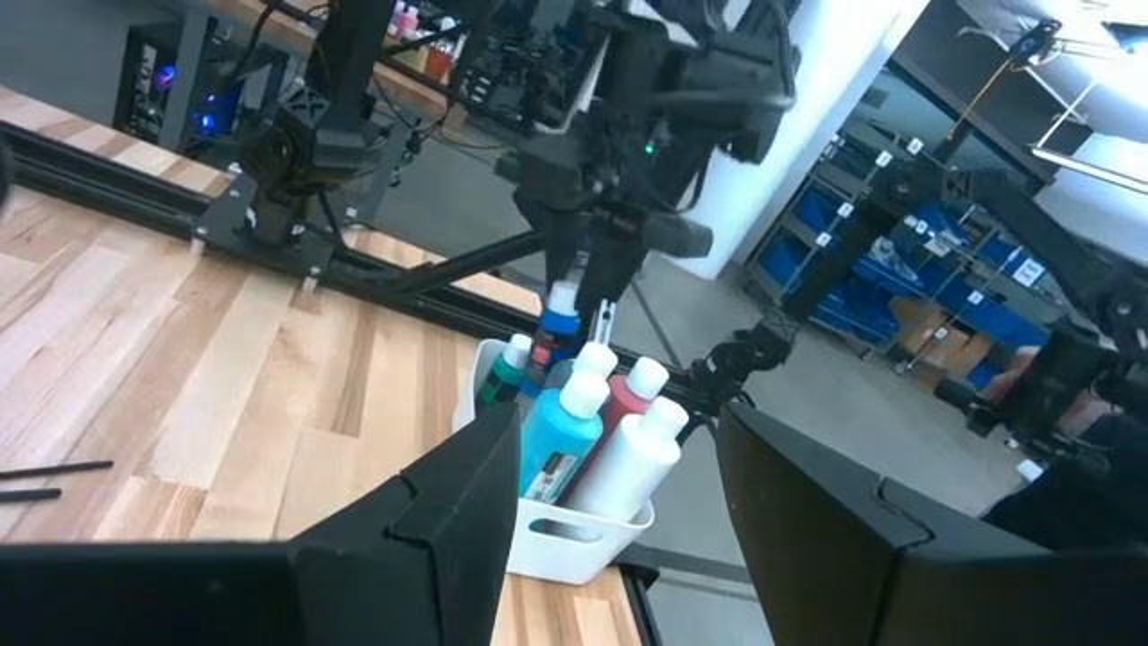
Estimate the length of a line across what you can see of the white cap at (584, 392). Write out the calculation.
Actual span ~ 2.9 cm
Edges: (571, 414), (595, 376)
Span in the image = sqrt((595 - 571)**2 + (414 - 376)**2) = 45 px
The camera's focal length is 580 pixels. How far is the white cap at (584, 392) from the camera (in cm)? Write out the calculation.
Distance from the camera = focal length * actual span / span in the image = 580 * 2.9 / 45 = 37.4 cm
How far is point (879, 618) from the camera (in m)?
0.061
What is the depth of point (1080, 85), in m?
4.321
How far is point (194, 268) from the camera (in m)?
0.544
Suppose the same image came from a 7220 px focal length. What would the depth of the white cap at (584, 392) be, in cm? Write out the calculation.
Distance from the camera = focal length * actual span / span in the image = 7220 * 2.9 / 45 = 465.3 cm
